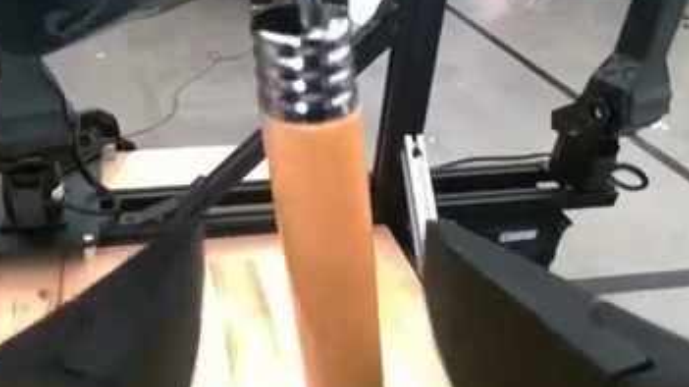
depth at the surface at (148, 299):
74 mm
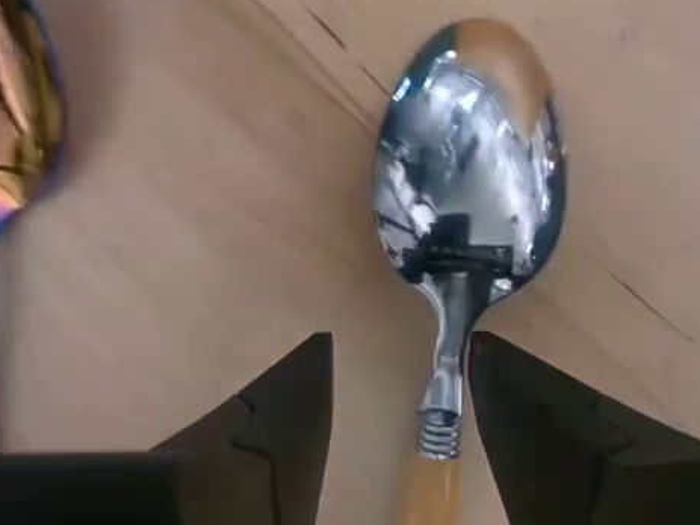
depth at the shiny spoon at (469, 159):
101 mm
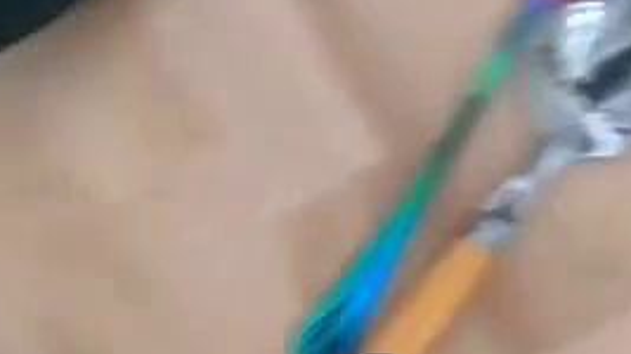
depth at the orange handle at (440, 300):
233 mm
